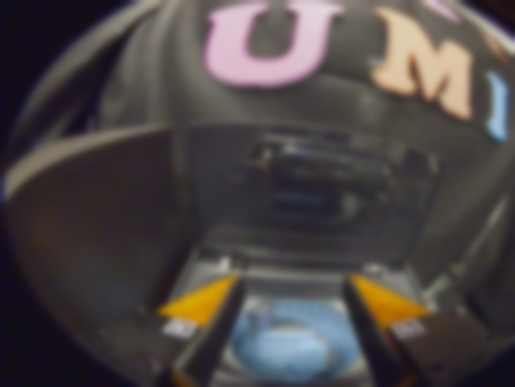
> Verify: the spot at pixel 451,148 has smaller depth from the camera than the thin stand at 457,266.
yes
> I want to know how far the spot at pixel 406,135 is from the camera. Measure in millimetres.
334
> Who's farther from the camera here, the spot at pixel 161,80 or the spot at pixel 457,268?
spot at pixel 457,268
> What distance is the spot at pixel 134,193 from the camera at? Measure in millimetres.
197
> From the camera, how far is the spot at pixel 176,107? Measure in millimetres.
420
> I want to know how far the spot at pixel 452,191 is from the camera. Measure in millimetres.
353
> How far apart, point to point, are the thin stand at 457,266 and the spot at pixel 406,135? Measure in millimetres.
921
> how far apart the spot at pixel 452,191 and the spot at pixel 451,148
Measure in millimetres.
150
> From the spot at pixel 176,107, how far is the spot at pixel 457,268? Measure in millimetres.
1484
